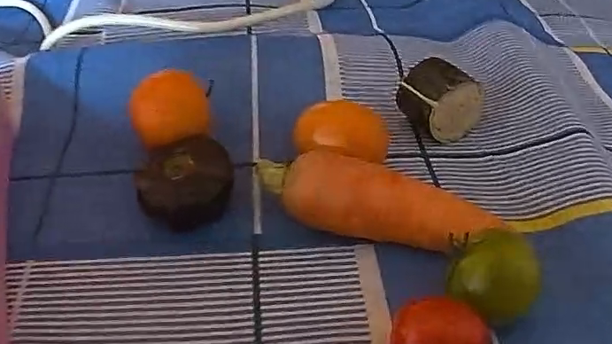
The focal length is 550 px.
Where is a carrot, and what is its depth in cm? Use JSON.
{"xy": [352, 197], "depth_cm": 19.3}
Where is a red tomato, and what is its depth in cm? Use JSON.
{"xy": [440, 337], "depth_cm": 16.0}
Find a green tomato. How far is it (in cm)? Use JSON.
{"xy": [494, 272], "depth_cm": 17.2}
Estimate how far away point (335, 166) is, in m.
0.20
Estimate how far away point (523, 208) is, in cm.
22.7
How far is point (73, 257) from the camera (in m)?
0.19
